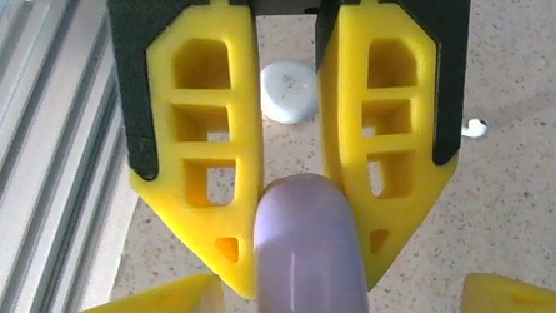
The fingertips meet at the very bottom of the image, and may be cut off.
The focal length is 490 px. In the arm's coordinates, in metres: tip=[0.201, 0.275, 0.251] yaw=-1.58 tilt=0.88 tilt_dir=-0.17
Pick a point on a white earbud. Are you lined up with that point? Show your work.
White earbud: at (474, 128)
Spot straight below the gripper: (342, 298)
Offset right in the picture ~ 0.149 m
Offset up in the picture ~ 0.135 m
Picture right, in the arm's axes = (cos(yaw), sin(yaw)) = (cos(-1.58), sin(-1.58)) = (-0.009, -1.000)
Picture up, in the arm's axes = (-sin(yaw), cos(yaw)) = (1.000, -0.009)
Move = offset right * picture right + offset up * picture up = 0.149 * (-0.009, -1.000) + 0.135 * (1.000, -0.009) = (0.134, -0.150) m
Target = tip + move = (0.201, 0.275) + (0.134, -0.150) = (0.335, 0.125) m
Distance to move = sqrt(0.134**2 + (-0.150)**2) = 0.201 m
Lined up (within 0.02 m)? 0.201 >= 0.02, so no
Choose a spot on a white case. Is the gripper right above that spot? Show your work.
White case: at (286, 93)
Spot straight below the gripper: (342, 298)
Offset right in the picture ~ 0.003 m
Offset up in the picture ~ 0.151 m
Picture right, in the arm's axes = (cos(yaw), sin(yaw)) = (cos(-1.58), sin(-1.58)) = (-0.009, -1.000)
Picture up, in the arm's axes = (-sin(yaw), cos(yaw)) = (1.000, -0.009)
Move = offset right * picture right + offset up * picture up = 0.003 * (-0.009, -1.000) + 0.151 * (1.000, -0.009) = (0.151, -0.004) m
Target = tip + move = (0.201, 0.275) + (0.151, -0.004) = (0.352, 0.271) m
Distance to move = sqrt(0.151**2 + (-0.004)**2) = 0.151 m
Lined up (within 0.02 m)? 0.151 >= 0.02, so no
